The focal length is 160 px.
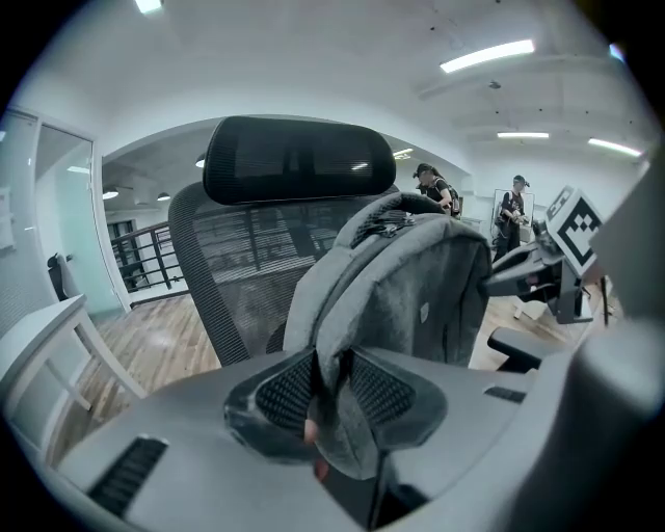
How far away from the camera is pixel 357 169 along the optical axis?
0.282 metres

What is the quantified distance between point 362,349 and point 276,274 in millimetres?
196

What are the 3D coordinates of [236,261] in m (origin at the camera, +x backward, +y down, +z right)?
(-0.230, -0.013, -0.153)

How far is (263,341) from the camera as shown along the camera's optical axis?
0.742ft

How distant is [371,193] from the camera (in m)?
0.326

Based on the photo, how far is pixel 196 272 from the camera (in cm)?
20.1

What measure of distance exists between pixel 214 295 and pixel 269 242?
0.405ft

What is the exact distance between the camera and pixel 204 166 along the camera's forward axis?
6.27 inches

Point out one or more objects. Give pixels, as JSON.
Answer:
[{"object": "bag", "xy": [400, 292]}]

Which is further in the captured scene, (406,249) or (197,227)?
(197,227)

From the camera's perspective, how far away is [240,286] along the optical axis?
228 millimetres

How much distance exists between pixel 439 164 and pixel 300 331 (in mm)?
5039

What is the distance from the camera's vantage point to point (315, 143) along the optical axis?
241 millimetres

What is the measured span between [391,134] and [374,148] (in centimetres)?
296.2

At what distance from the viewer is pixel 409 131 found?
225.6cm

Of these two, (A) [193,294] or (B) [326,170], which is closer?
(A) [193,294]

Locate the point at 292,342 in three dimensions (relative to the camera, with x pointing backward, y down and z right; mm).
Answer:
(-107, 54, -28)

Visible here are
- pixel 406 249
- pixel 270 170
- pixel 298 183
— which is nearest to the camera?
pixel 406 249
